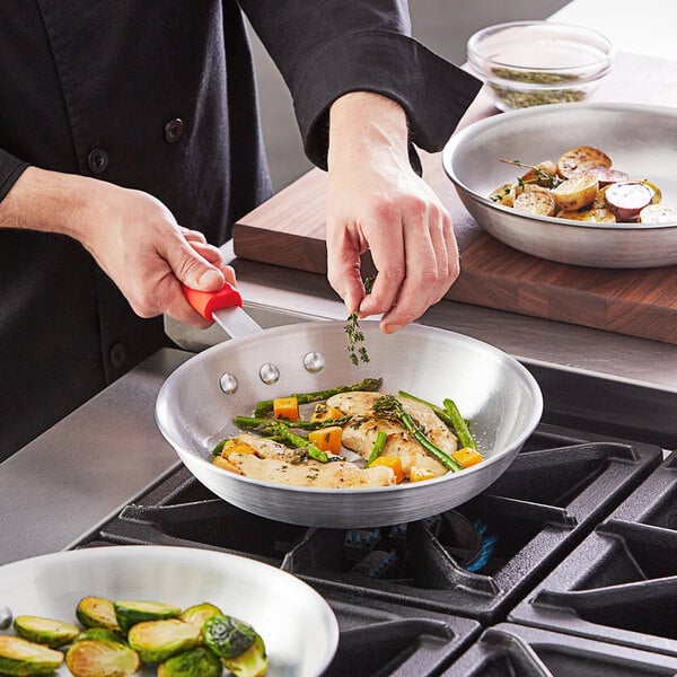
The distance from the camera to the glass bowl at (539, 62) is 186cm.
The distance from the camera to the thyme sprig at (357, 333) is 131cm.
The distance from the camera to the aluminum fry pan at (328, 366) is 132cm.
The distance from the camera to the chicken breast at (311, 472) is 118cm.
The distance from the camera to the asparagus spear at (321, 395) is 130cm.
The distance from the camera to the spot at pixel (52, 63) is 147cm.
